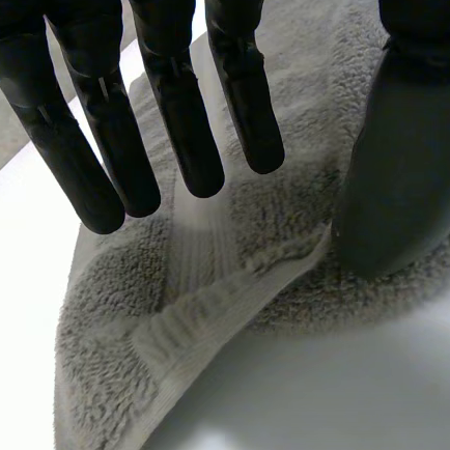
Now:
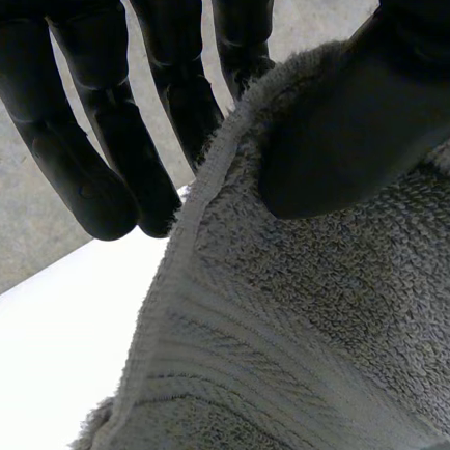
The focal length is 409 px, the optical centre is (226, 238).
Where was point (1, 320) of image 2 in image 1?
out of view
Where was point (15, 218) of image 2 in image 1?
out of view
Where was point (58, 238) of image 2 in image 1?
out of view
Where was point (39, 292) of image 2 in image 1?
out of view
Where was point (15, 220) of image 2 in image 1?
out of view
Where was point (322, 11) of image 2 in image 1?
out of view
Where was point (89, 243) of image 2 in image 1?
out of view
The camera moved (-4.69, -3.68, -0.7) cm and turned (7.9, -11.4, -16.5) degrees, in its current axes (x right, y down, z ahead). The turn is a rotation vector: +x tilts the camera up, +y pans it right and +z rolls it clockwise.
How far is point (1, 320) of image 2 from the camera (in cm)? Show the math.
In image 1: out of view, so can't triangulate
Estimated depth: about 50.4 cm
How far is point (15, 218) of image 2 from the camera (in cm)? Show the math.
In image 1: out of view, so can't triangulate
Estimated depth: about 59.0 cm
